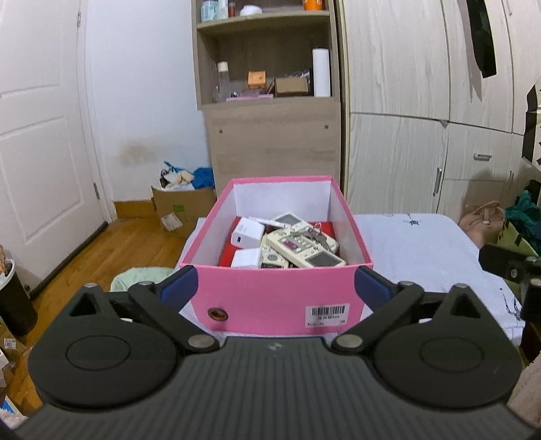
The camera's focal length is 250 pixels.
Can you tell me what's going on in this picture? A black two-fingered gripper faces an open pink box of mostly white devices on a table, in a room with cabinets, shelves and a door.
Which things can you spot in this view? I can see an open box holding several devices, a table, a door, cabinets, shelves with assorted items, a cardboard box on the floor and two black gripper fingers.
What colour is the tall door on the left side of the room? The door on the left is white.
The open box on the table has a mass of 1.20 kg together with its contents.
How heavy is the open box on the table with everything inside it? The box and its contents have a mass of 1.20 kg.
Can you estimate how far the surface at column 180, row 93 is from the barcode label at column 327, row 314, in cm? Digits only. 123
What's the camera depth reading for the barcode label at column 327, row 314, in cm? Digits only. 26
